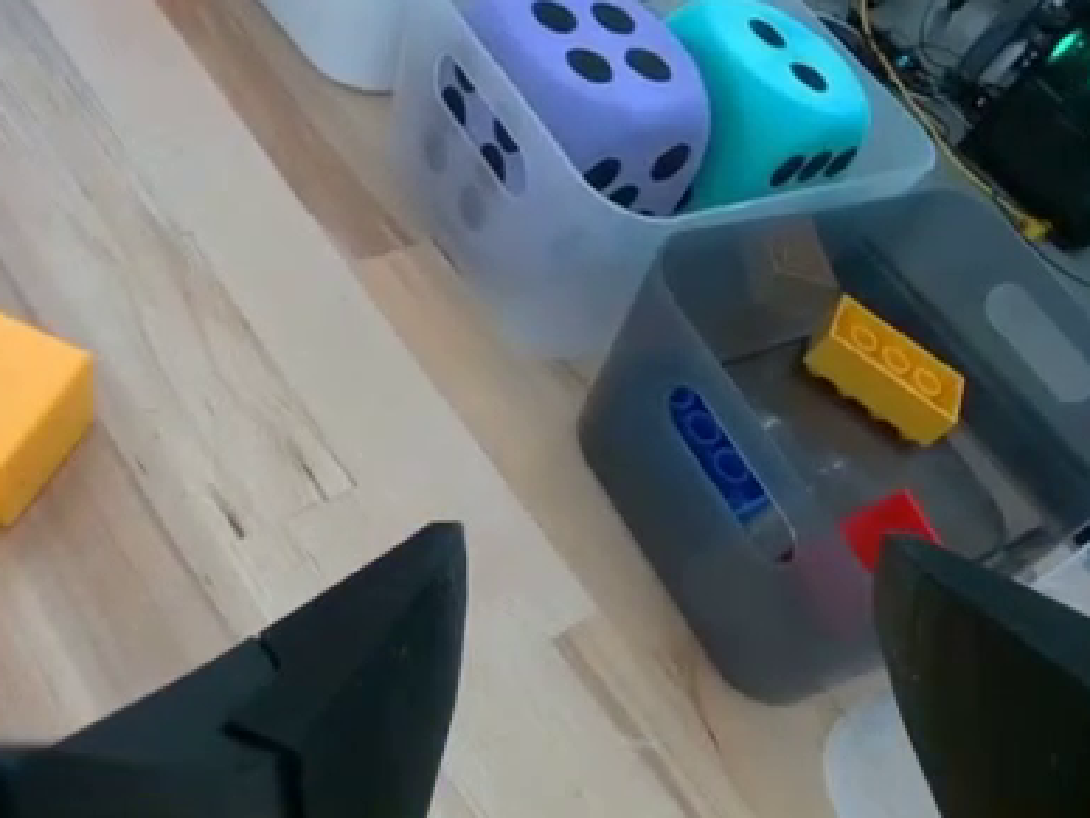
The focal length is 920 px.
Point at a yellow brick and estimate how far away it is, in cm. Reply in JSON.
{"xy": [863, 358], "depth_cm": 37.0}
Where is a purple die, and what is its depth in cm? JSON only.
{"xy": [596, 63], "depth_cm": 30.5}
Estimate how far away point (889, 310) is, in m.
0.41
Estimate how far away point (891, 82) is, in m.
2.73
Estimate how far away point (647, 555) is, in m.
0.30
